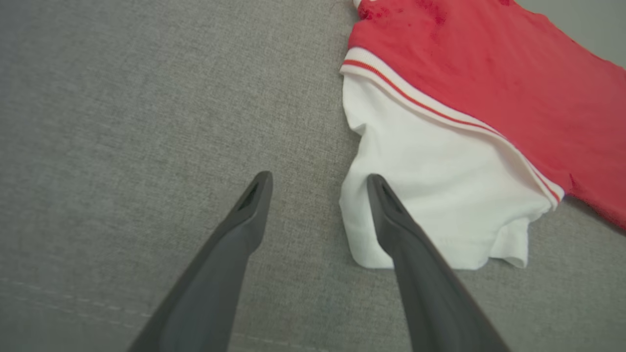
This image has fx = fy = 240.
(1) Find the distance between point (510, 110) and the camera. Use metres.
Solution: Looks like 0.167 meters.
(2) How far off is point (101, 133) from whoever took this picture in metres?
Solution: It's 0.098 meters away.
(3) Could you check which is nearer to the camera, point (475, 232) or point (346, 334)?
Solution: point (346, 334)
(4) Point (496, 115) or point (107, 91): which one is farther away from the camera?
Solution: Point (496, 115) is the more distant one.
